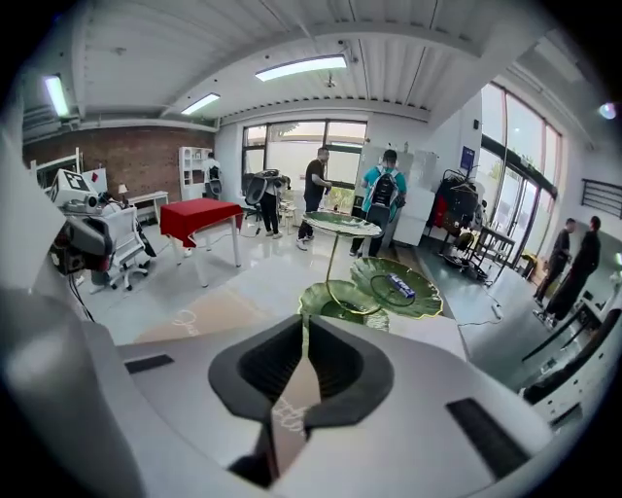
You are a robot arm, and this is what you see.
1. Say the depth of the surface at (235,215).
149.9cm.
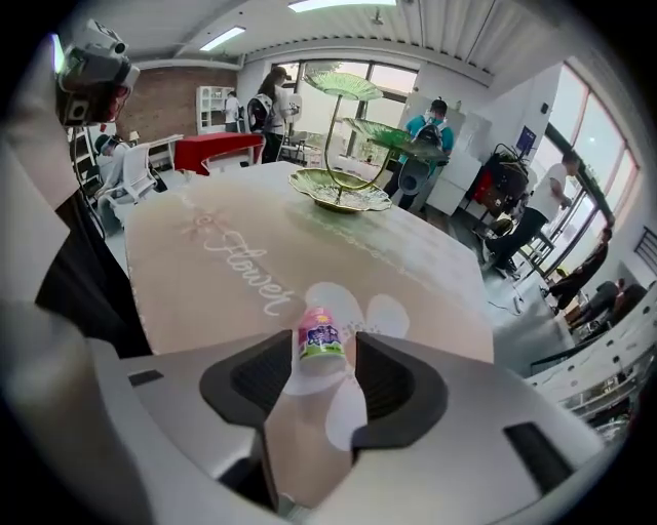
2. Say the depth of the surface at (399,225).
36.9cm.
